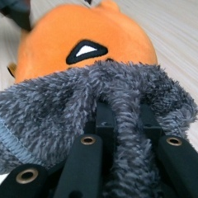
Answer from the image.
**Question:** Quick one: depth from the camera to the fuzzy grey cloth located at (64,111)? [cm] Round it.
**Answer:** 9 centimeters

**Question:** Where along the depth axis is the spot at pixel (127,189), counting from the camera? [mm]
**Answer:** 64 millimeters

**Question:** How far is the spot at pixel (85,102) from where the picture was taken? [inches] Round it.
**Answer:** 4 inches

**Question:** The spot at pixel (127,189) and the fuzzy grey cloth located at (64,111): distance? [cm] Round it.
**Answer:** 5 centimeters

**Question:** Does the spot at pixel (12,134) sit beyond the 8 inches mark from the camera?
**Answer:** no

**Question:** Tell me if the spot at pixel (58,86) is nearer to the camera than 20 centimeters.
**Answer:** yes

